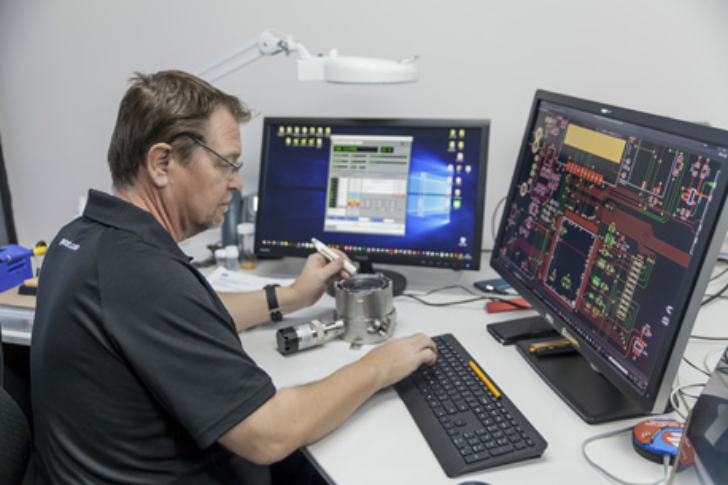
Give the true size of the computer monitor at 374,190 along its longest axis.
0.5 metres
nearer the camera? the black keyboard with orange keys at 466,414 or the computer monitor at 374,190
the black keyboard with orange keys
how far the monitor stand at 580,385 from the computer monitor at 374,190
0.7 metres
